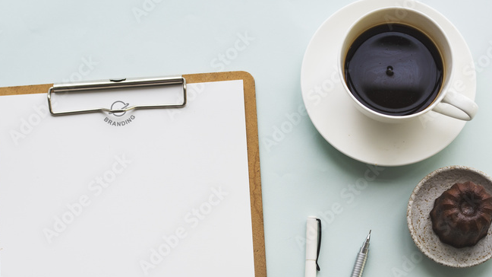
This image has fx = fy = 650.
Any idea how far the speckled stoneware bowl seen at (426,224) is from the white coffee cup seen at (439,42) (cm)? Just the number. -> 14.1
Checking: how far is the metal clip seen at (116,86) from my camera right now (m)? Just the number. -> 0.541
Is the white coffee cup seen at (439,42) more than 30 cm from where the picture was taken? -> yep
